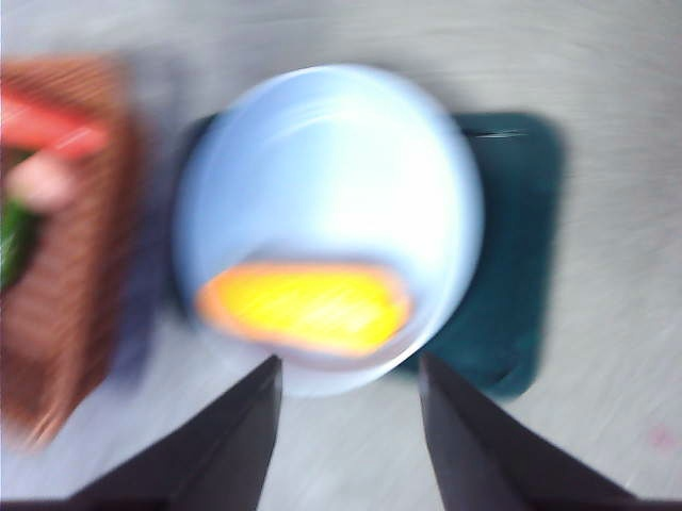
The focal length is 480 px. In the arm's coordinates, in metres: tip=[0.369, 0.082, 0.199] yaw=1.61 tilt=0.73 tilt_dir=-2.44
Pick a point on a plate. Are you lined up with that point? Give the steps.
Plate: at (331, 160)
Going straight down, the gripper lands at: (493, 356)
Error right in the image ≈ -0.094 m
Error up in the image ≈ 0.124 m
Image right, in the arm's axes = (cos(yaw), sin(yaw)) = (cos(1.61), sin(1.61)) = (-0.039, 0.999)
Image up, in the arm's axes = (-sin(yaw), cos(yaw)) = (-0.999, -0.039)
Move = error right * image right + error up * image up = -0.094 * (-0.039, 0.999) + 0.124 * (-0.999, -0.039) = (-0.120, -0.099) m
Goal = tip + move = (0.369, 0.082) + (-0.120, -0.099) = (0.249, -0.017) m
Length of the move = sqrt((-0.120)^2 + (-0.099)^2) = 0.156 m
Lined up (within 0.02 m)? 0.156 >= 0.02, so no
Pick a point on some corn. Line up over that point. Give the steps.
Corn: at (304, 307)
Going straight down, the gripper lands at: (493, 356)
Error right in the image ≈ -0.092 m
Error up in the image ≈ 0.026 m
Image right, in the arm's axes = (cos(yaw), sin(yaw)) = (cos(1.61), sin(1.61)) = (-0.039, 0.999)
Image up, in the arm's axes = (-sin(yaw), cos(yaw)) = (-0.999, -0.039)
Move = error right * image right + error up * image up = -0.092 * (-0.039, 0.999) + 0.026 * (-0.999, -0.039) = (-0.022, -0.093) m
Goal = tip + move = (0.369, 0.082) + (-0.022, -0.093) = (0.347, -0.011) m
Length of the move = sqrt((-0.022)^2 + (-0.093)^2) = 0.096 m
Lined up already (within 0.02 m)? 0.096 >= 0.02, so no
